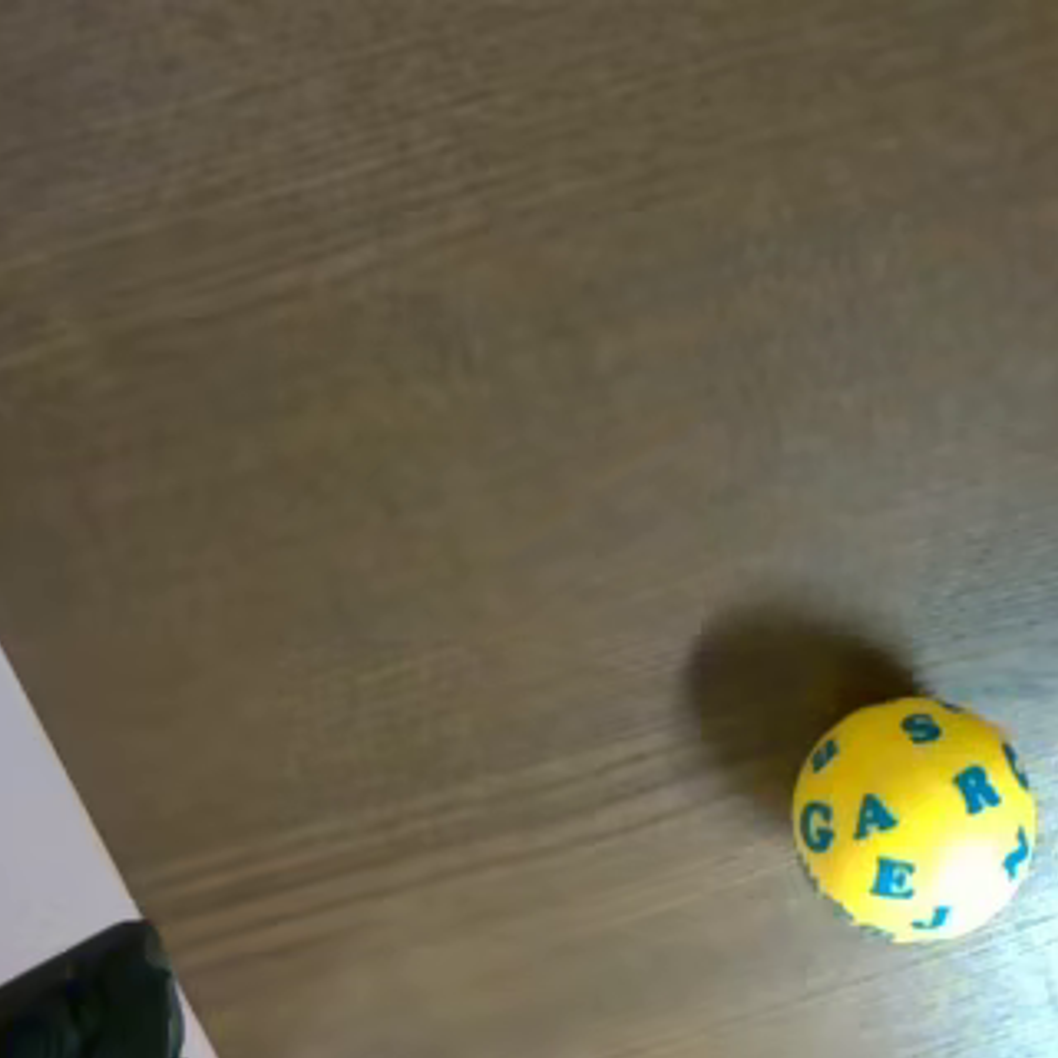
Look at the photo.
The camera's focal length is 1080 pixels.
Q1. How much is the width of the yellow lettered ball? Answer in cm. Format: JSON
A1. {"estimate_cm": 6.1}

